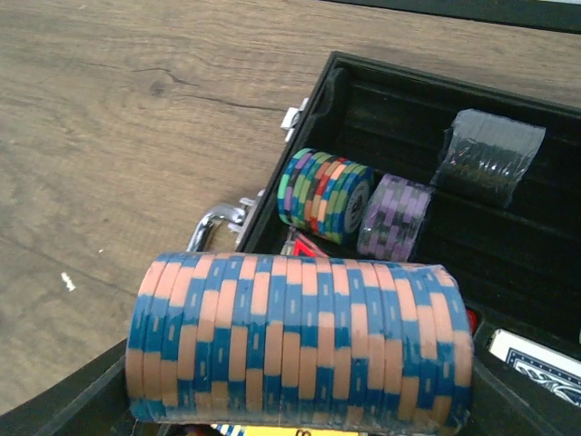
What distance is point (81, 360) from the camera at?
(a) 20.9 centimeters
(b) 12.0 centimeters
a
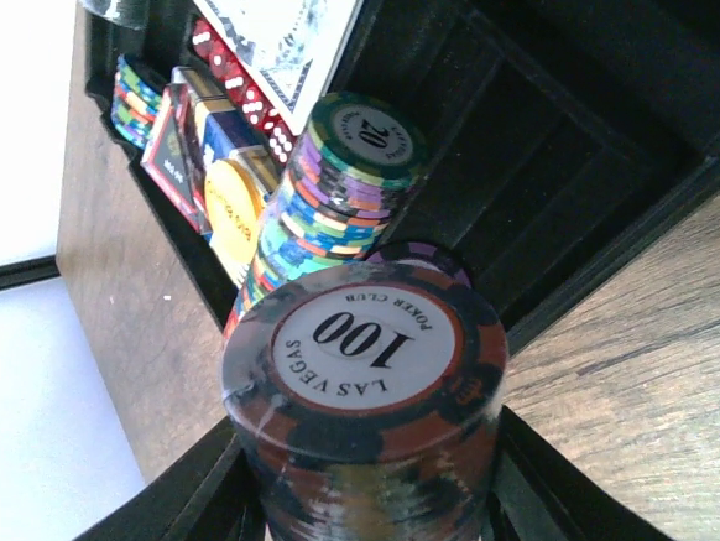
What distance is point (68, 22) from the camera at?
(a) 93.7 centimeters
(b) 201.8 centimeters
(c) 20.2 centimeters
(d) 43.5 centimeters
d
